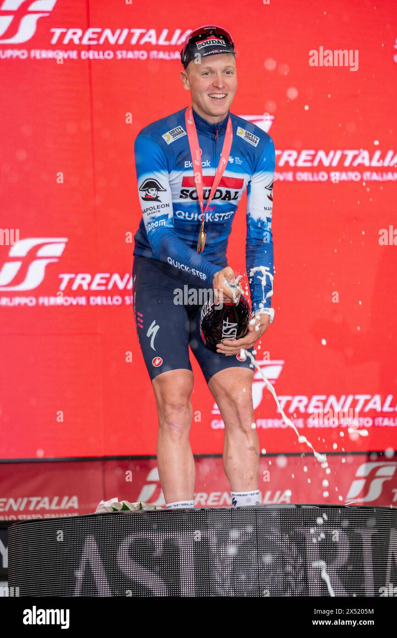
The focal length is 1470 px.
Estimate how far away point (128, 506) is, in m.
5.28
